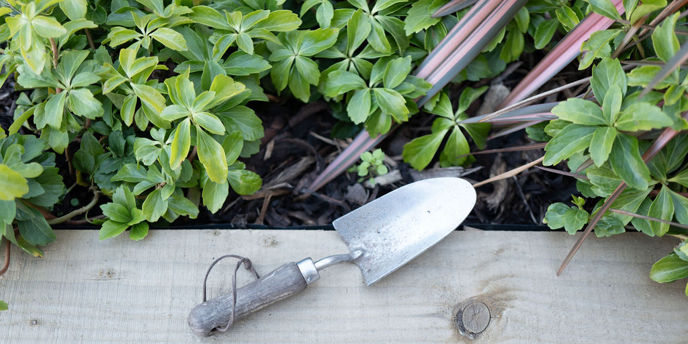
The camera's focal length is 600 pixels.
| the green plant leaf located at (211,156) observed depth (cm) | 51.5 |
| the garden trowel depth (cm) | 57.4 |
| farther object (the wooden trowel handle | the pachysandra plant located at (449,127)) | pachysandra plant |
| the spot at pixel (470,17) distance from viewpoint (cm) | 57.2 |
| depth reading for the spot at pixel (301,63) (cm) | 58.4 |
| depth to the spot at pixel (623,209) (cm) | 52.3 |
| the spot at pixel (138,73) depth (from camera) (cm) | 52.5 |
